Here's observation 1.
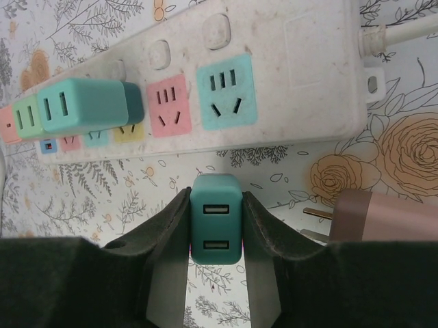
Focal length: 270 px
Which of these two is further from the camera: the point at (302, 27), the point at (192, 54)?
The farther one is the point at (192, 54).
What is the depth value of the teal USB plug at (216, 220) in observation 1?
Depth: 0.128 m.
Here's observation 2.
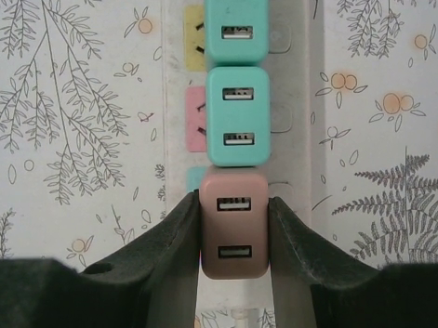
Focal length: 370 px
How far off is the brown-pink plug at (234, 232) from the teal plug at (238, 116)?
Roughly 0.045 m in a straight line.
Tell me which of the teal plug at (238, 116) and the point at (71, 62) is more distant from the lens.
the point at (71, 62)
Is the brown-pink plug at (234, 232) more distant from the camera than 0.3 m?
No
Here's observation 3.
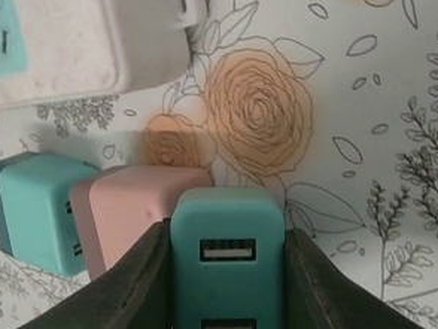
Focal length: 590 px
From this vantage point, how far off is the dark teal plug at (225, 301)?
It's about 0.130 m away.
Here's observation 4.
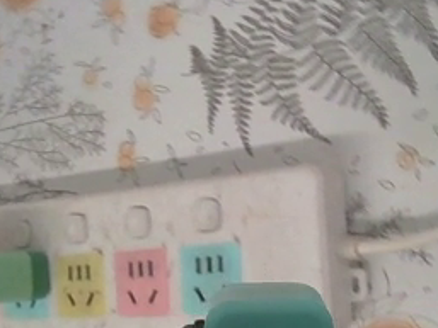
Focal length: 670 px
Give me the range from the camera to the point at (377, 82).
0.318 m or so.
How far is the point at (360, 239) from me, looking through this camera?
The point at (360, 239) sits about 0.304 m away.
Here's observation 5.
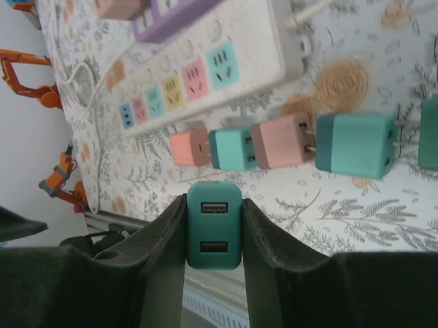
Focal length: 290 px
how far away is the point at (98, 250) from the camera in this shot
0.529 m from the camera.
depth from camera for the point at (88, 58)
0.542 m or so.
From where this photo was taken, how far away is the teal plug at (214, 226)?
Close to 0.130 m.
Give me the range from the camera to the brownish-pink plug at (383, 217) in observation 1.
Close to 0.110 m.
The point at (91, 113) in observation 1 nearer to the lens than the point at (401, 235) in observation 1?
No
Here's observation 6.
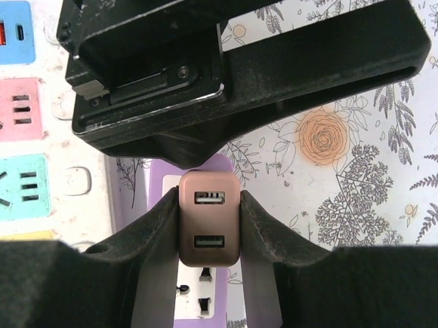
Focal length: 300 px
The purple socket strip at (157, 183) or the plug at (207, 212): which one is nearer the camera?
Looks like the plug.
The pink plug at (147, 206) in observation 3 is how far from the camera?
About 0.175 m.
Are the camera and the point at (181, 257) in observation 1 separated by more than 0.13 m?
No
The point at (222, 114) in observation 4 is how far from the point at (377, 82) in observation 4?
I get 0.085 m.
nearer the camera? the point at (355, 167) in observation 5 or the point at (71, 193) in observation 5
Closer: the point at (355, 167) in observation 5
